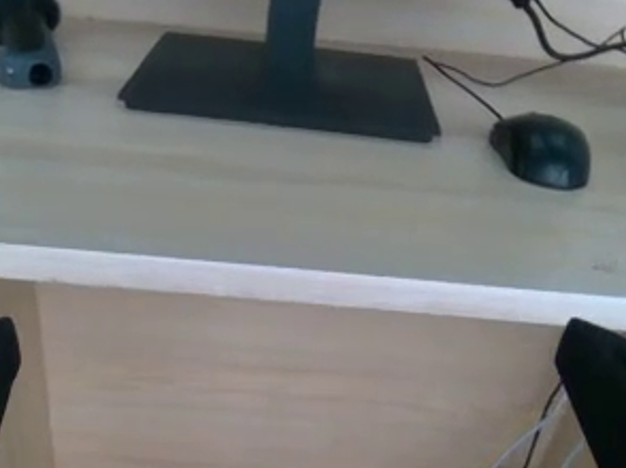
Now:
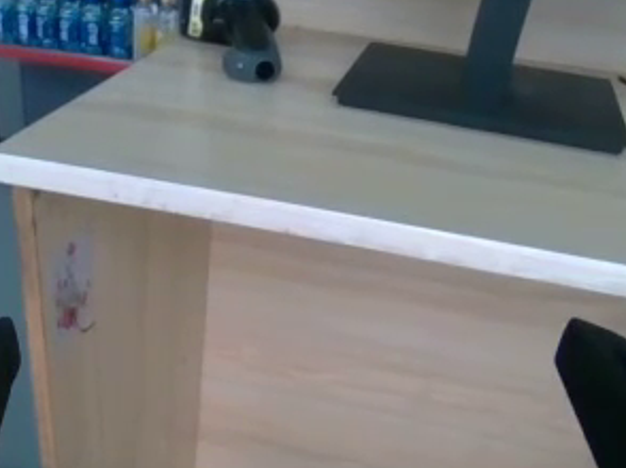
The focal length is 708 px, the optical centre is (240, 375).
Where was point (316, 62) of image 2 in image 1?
[106, 59]
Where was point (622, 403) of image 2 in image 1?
on the gripper
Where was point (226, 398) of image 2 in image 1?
[78, 421]
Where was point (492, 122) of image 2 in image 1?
[295, 118]
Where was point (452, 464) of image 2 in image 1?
[320, 456]
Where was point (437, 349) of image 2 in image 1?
[288, 345]
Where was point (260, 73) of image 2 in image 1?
[35, 78]
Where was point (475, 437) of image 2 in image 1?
[338, 426]
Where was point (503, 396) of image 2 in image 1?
[360, 383]
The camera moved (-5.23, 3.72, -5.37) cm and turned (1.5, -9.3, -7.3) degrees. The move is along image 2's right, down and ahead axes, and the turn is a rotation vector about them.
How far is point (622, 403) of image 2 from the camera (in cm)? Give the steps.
Match in image 1: it moves with the camera, so can't triangulate
Depth by eye ≈ 11.1 cm
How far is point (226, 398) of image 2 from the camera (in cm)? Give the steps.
Match in image 1: (78, 421)
Lens distortion: small
Corrected for the turn = (78, 421) rotated by (-1.5, 9.3, 7.3) degrees = (190, 425)
Disparity in x = 190 - 226 = -36 px
Pixels from centre = 190 - 240 = -50 px
Depth = (focal length · move right - pixels from centre · move ahead) / disparity = (708 · (-5.23) - (-50) · (-5.37)) / (-36) = (-3702.84 - 268.5) / (-36) = -3971.34 / (-36) = 110.3 cm
